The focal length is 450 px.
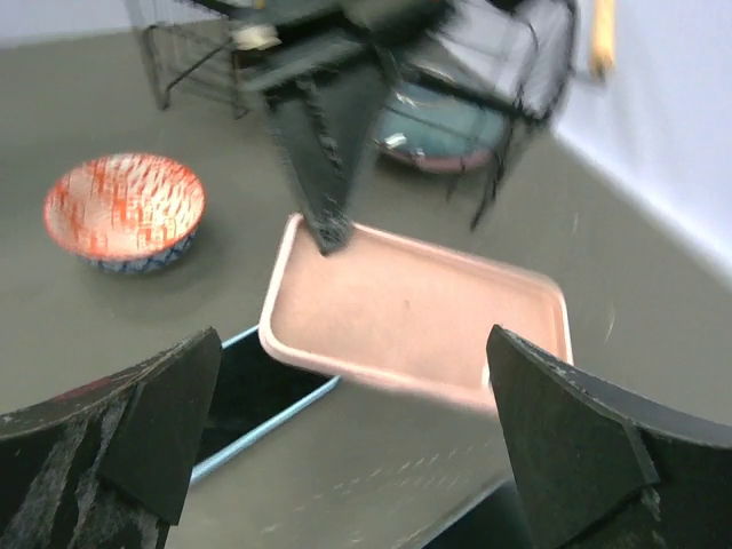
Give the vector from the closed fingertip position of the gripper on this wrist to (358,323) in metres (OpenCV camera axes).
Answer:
(0.000, 0.000, 0.055)

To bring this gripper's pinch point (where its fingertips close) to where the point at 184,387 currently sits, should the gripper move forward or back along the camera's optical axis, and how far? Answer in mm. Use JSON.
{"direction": "back", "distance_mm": 31}

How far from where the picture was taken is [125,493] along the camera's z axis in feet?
0.289

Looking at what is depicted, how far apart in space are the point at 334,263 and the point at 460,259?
66mm

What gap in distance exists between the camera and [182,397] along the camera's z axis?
0.380 feet

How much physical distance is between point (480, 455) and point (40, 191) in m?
0.461

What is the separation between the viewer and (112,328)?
35.2 centimetres

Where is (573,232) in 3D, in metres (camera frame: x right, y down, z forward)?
(0.244, -0.054, 0.525)

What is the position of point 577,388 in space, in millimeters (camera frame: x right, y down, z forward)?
(45, 23, 95)

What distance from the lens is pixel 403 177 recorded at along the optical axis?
1.728ft

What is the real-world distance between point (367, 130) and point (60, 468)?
177 millimetres

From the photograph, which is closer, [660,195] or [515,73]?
[660,195]

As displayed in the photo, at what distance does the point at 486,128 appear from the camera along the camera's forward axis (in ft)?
1.682

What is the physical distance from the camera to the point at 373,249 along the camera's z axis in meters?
0.228

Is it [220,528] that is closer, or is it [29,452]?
[29,452]

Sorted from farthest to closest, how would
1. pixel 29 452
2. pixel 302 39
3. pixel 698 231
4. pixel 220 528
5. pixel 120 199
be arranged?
1. pixel 698 231
2. pixel 120 199
3. pixel 220 528
4. pixel 302 39
5. pixel 29 452

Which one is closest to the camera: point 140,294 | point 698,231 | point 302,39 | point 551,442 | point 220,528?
point 551,442

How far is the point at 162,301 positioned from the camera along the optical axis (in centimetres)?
37.5

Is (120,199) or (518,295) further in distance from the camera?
(120,199)

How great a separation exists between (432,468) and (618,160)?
20.13 inches

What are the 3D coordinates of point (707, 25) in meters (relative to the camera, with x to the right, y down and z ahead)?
(0.372, -0.275, 0.484)

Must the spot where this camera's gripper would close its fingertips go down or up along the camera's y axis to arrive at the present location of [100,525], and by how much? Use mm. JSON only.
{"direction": "down", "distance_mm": 24}

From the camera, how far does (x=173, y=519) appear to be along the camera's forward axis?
11.1 cm

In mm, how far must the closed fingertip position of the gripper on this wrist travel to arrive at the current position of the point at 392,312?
67

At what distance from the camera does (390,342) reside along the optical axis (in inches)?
8.03

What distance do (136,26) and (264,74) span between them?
1.957 ft

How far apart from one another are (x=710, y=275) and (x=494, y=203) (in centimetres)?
27.1
